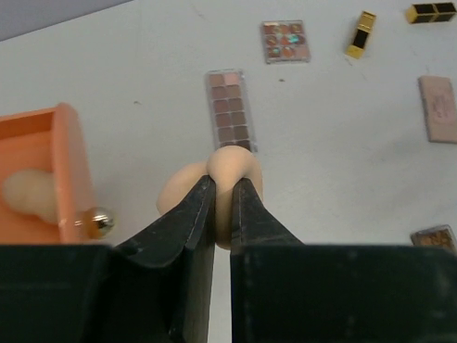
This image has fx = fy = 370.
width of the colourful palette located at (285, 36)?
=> 66 millimeters
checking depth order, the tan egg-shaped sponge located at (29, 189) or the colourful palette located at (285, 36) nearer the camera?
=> the tan egg-shaped sponge
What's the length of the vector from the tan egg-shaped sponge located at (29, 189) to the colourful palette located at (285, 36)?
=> 421 millimeters
